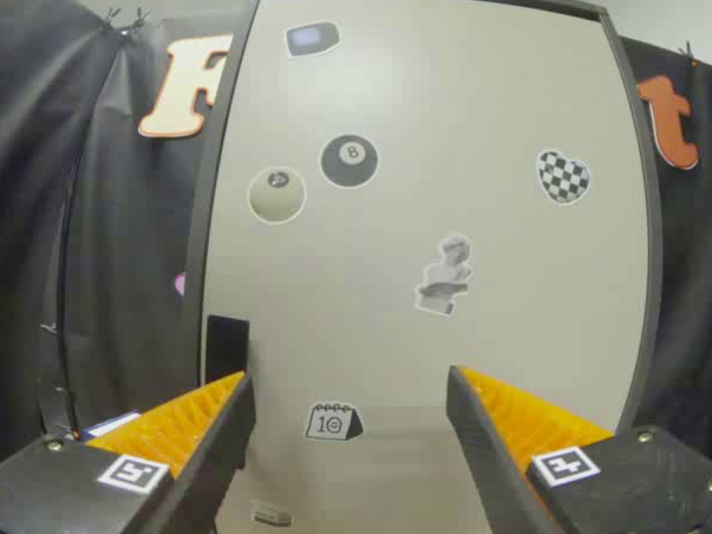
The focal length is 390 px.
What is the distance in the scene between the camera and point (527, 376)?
248 millimetres

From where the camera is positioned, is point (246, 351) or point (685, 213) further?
point (685, 213)

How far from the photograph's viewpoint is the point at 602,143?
0.837 ft

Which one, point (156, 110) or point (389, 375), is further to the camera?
point (156, 110)

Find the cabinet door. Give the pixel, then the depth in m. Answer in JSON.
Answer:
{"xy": [439, 279], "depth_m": 0.254}

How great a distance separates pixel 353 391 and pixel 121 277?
2.290ft

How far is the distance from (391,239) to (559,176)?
14.0 centimetres

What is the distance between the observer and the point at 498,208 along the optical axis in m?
0.255

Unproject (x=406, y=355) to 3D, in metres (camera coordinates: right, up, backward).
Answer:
(0.034, -0.068, -0.253)

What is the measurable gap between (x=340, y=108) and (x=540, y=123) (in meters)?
0.157

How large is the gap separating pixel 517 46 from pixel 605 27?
130mm

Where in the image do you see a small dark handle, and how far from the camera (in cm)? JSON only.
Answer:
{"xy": [227, 347], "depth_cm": 25.5}

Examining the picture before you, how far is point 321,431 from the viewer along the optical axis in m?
0.253

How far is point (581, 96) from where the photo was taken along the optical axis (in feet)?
0.845

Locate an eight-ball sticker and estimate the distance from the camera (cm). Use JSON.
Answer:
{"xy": [348, 161], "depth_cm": 26.2}

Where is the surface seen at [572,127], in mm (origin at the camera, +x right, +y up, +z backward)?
(175, 123, -257)

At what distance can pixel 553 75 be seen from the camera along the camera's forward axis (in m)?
0.259

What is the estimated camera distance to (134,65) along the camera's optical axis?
2.456 feet

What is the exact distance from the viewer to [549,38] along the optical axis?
0.261 m
